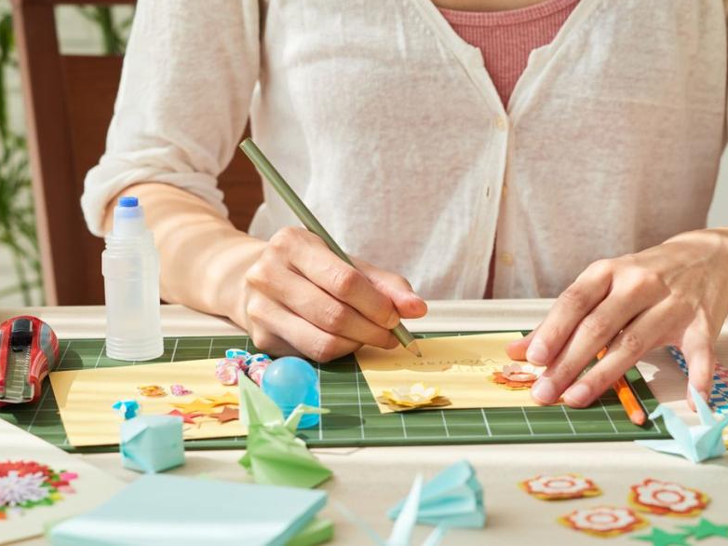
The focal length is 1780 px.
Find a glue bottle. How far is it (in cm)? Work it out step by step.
Location: (131, 286)
Edge pixels: (128, 197), (135, 360)
Apparent size = √((135 − 128)² + (360 − 197)²) = 163 px
Physical size ≈ 10.8 cm
Distance from the camera = focal length × physical size / apparent size = 1780 × 10.8 / 163 = 117.9 cm
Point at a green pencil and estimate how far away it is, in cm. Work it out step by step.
Location: (312, 224)
Edge pixels: (245, 140), (418, 355)
Apparent size = √((418 − 245)² + (355 − 140)²) = 276 px
Physical size ≈ 18.2 cm
Distance from the camera = focal length × physical size / apparent size = 1780 × 18.2 / 276 = 117.4 cm
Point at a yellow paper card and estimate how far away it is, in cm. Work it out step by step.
Location: (126, 384)
Edge pixels: (56, 401), (236, 391)
Apparent size = √((236 − 56)² + (401 − 391)²) = 180 px
Physical size ≈ 11.3 cm
Distance from the camera = focal length × physical size / apparent size = 1780 × 11.3 / 180 = 111.7 cm
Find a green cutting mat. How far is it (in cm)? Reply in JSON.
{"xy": [358, 411], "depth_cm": 108.9}
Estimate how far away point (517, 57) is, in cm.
141.9
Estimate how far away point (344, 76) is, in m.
1.432
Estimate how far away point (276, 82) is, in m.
1.502
